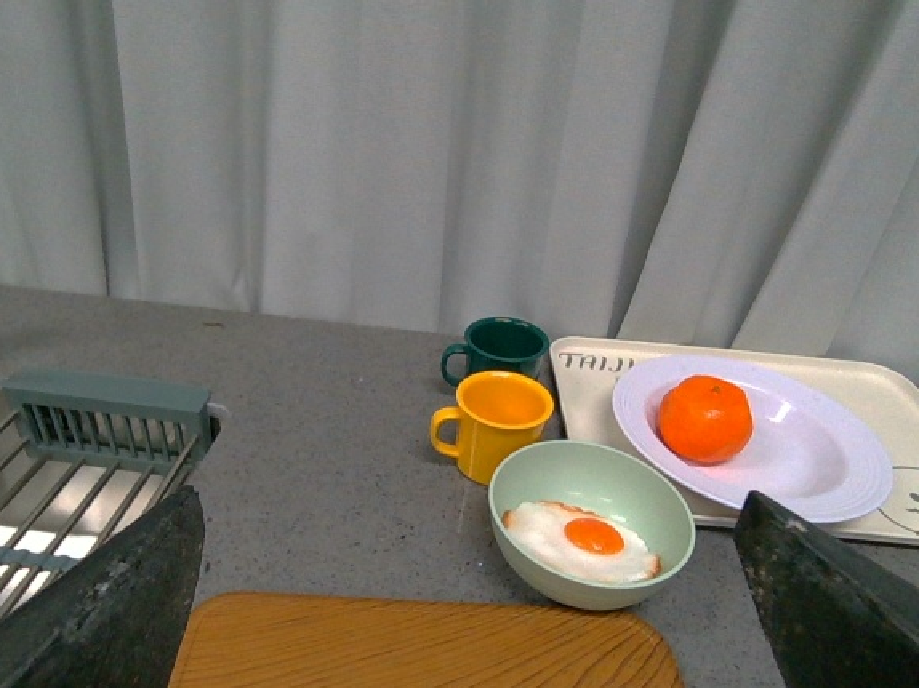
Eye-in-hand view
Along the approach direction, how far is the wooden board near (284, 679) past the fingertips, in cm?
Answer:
About 14.7 cm.
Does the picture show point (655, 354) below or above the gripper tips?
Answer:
Above.
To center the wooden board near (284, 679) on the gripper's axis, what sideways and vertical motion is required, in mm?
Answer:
77 mm to the left, then 246 mm down.
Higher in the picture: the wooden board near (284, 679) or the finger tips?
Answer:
The finger tips.
